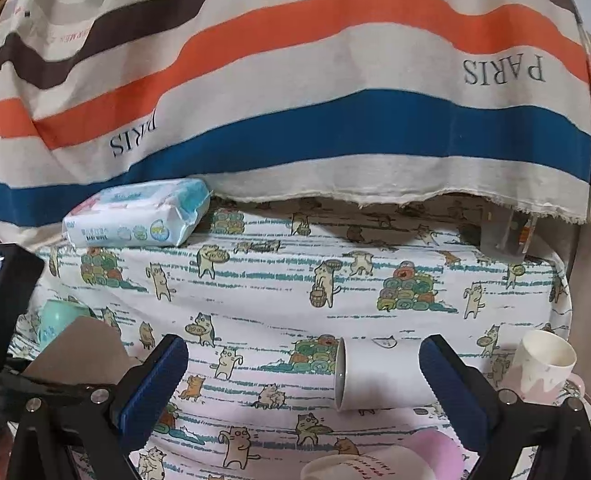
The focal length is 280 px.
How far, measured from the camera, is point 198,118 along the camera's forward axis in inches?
12.72

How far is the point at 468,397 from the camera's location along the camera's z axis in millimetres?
63

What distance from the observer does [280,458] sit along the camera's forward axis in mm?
198

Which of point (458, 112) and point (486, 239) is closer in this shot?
point (458, 112)

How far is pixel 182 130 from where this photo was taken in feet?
1.101

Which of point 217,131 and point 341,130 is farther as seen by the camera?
point 217,131

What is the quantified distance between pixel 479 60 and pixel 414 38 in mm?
118

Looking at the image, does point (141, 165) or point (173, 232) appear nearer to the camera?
point (173, 232)

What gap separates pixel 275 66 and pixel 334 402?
0.386m

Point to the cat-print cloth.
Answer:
(268,294)

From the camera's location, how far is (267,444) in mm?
214

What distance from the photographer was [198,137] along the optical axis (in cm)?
33.5

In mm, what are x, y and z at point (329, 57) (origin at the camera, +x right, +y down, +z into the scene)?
(34, -195, 251)

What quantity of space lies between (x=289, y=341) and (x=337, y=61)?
0.328 m

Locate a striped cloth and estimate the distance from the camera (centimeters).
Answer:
[304, 85], 27.4 centimeters

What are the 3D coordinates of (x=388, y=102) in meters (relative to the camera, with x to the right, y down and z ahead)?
(0.085, -0.130, 0.231)

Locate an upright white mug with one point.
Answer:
(540, 367)

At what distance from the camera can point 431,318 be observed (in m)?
0.310

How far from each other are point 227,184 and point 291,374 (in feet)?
0.855

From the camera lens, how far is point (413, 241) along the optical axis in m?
0.361
